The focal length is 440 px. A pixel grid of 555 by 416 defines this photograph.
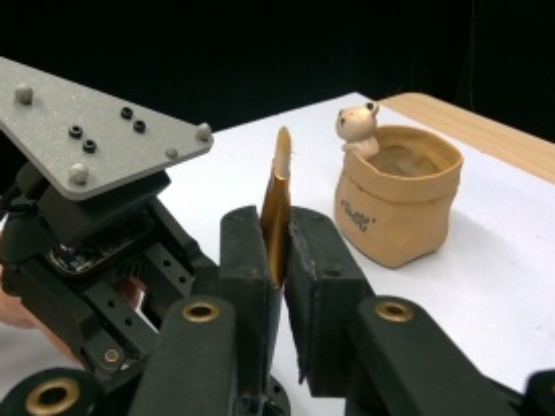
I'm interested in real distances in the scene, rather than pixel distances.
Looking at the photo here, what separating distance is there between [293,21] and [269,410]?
1.005 m

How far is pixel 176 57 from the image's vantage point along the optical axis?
0.911m

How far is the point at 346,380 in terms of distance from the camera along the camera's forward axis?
0.080 meters

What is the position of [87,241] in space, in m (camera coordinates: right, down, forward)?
(-0.078, 0.014, 0.173)

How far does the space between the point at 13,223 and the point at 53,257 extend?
0.021 m

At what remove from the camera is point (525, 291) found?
29.8cm

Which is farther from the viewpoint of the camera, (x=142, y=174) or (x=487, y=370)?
(x=487, y=370)

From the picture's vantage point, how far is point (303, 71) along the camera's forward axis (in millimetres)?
1114

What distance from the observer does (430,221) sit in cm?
30.0

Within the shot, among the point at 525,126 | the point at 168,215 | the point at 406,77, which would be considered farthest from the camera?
the point at 525,126

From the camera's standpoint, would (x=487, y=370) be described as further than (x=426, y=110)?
No

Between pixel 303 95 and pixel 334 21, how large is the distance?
0.189m

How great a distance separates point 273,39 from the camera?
1.021 meters

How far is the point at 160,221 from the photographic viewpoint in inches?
7.69

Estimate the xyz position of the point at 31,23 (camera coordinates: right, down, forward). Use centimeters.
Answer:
(-43.7, -32.8, 74.2)

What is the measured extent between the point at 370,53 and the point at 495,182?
90.0 cm

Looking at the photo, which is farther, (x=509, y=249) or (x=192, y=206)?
(x=192, y=206)

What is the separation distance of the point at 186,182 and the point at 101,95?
28.6cm

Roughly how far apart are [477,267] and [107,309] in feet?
0.839

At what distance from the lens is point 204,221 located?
0.379 meters

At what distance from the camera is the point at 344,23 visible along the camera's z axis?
111.8 centimetres

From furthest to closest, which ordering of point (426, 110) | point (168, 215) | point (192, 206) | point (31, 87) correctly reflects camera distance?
point (426, 110) → point (192, 206) → point (168, 215) → point (31, 87)

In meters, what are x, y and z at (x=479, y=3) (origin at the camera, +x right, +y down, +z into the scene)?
(0.562, -0.575, 1.296)
